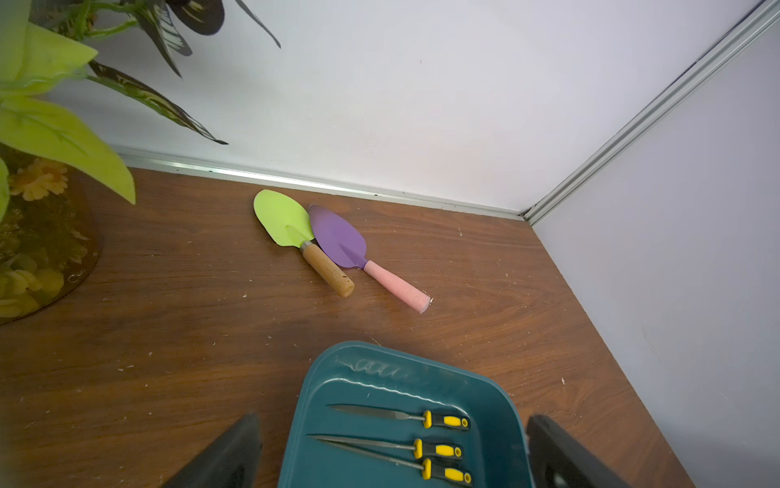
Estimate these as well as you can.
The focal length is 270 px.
Q1. distance from fingertips to the purple trowel seen at (339, 239) in millimeters? Tell me briefly.
A1. approx 325 millimeters

